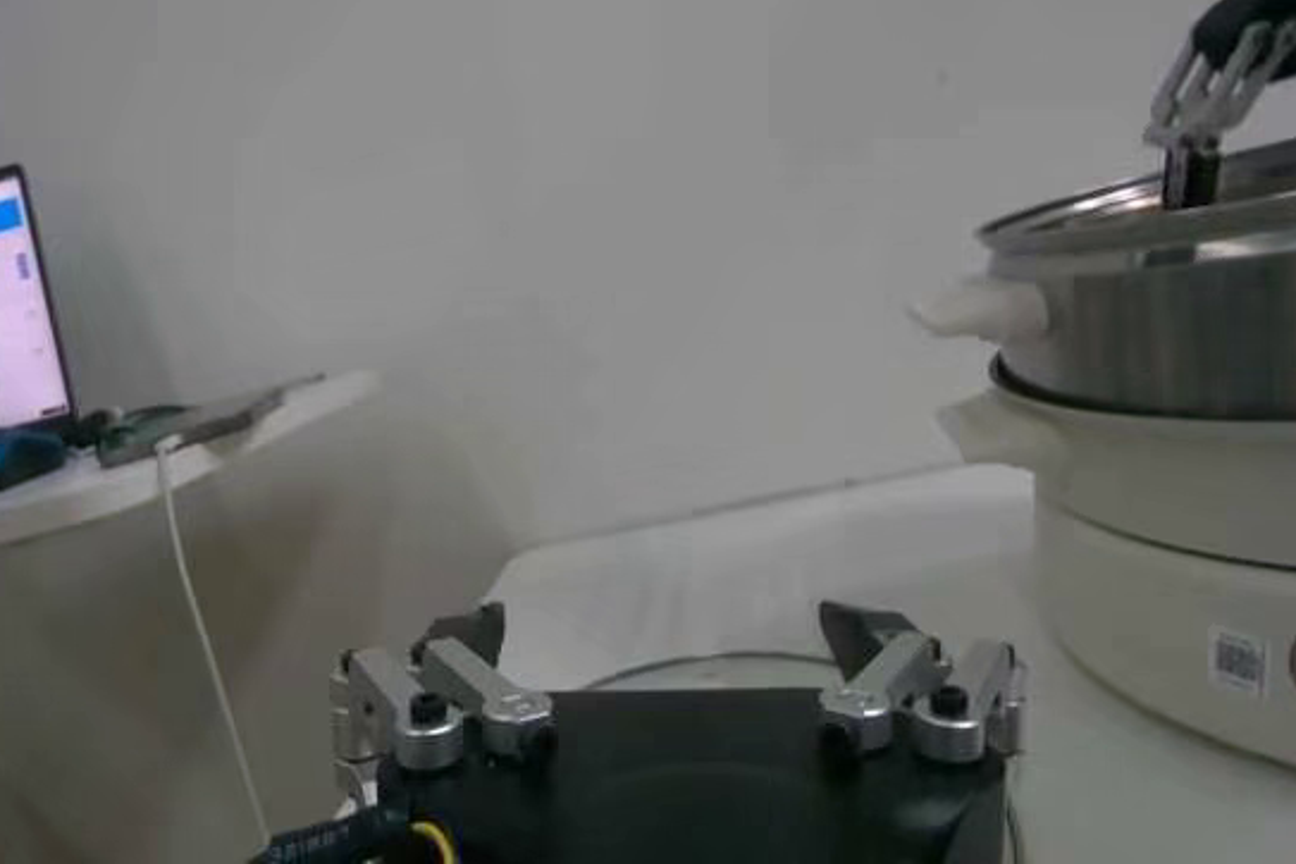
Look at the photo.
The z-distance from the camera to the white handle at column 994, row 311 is 33 centimetres.
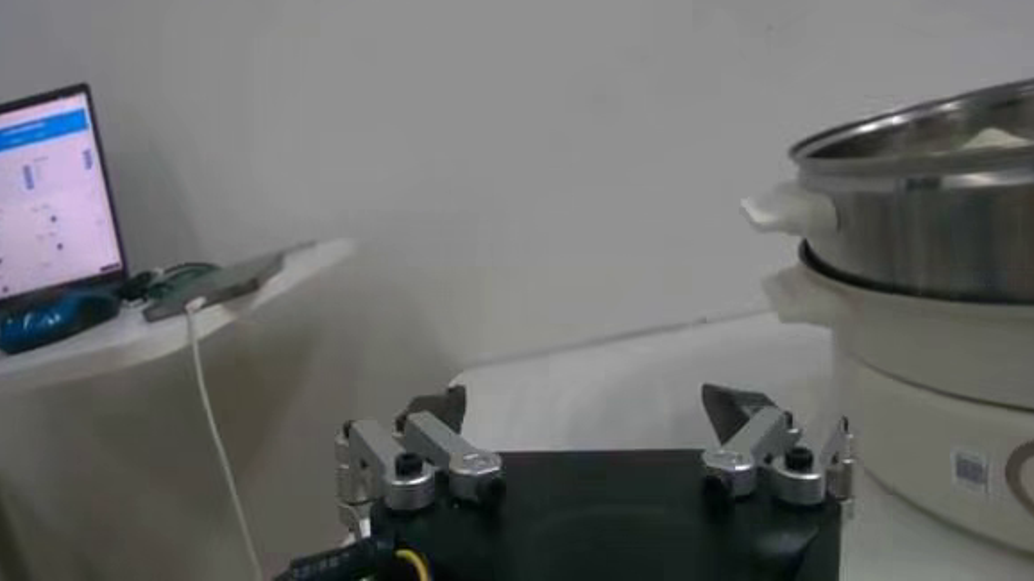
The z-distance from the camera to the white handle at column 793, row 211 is 35 centimetres.
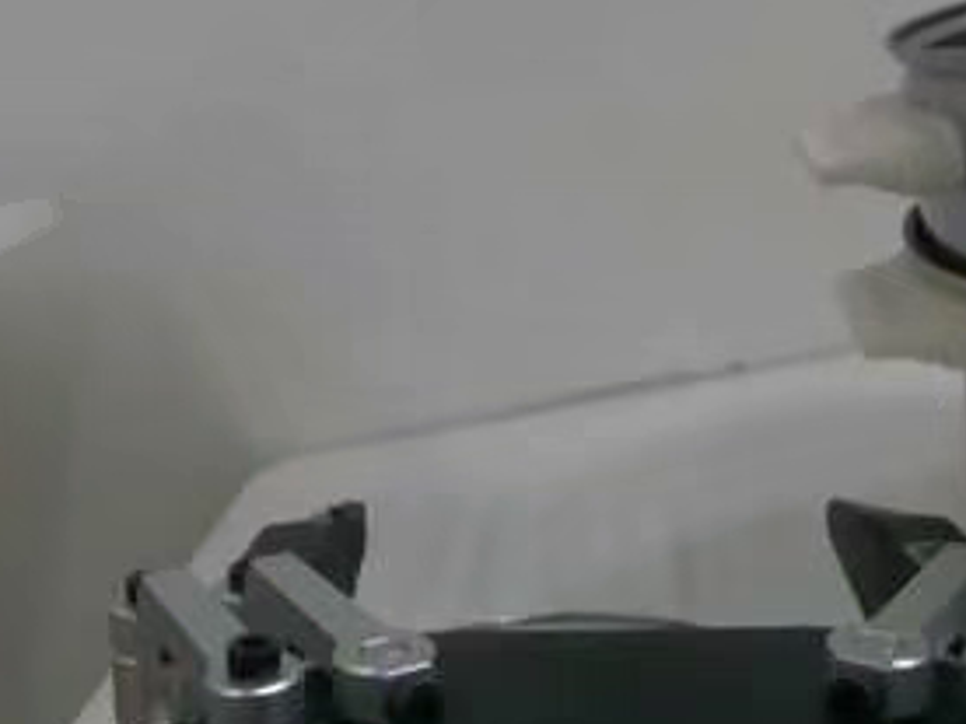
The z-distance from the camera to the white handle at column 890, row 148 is 37 centimetres.
